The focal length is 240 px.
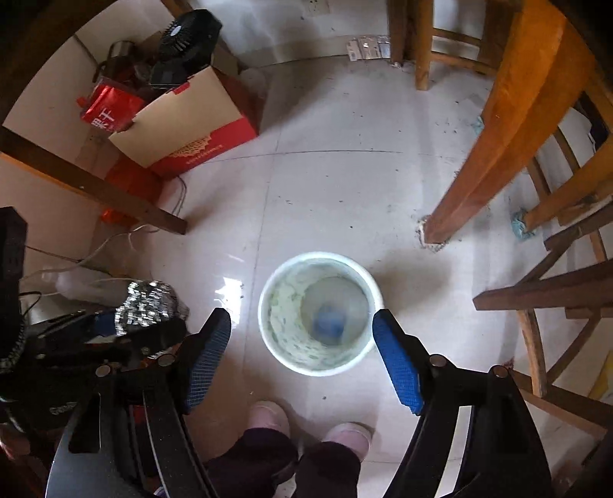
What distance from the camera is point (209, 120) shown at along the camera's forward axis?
0.52 metres

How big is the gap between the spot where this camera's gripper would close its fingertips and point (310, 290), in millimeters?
360

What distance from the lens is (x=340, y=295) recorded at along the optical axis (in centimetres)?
47.1

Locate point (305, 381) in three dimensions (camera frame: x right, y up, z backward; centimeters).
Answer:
(0.9, -28.7, -47.2)

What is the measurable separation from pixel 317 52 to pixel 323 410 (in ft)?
3.76

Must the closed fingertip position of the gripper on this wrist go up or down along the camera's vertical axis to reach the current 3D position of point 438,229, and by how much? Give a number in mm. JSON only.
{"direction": "up", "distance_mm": 79}

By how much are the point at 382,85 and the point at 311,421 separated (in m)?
0.97

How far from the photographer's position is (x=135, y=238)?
0.71 metres

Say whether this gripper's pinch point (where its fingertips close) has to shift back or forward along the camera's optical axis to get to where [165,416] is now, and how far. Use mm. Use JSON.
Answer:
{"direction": "back", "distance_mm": 80}

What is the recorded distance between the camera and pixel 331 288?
0.48 meters

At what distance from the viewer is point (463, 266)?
0.43 meters

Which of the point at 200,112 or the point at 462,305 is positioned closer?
the point at 462,305

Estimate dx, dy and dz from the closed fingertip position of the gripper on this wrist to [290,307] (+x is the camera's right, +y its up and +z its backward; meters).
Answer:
(-0.021, -0.065, -0.308)

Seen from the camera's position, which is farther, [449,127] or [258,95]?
[258,95]

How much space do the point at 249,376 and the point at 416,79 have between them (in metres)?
0.96

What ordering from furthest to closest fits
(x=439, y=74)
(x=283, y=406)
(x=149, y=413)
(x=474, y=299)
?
(x=439, y=74), (x=283, y=406), (x=474, y=299), (x=149, y=413)

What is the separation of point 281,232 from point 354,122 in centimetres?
37.3

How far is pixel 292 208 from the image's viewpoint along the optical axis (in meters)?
0.57

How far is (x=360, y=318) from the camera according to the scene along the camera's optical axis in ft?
1.49

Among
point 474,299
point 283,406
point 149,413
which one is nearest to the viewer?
point 149,413

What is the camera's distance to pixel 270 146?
62.8 centimetres

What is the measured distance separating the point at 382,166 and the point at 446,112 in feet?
1.02

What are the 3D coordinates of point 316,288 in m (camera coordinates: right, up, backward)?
(0.032, -0.074, -0.484)

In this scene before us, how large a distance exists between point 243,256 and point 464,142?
2.227 ft

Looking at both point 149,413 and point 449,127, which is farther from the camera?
point 449,127

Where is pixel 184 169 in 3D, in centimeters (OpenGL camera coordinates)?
(-39.5, 28.1, -69.6)

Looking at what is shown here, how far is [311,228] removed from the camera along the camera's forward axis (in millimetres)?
543
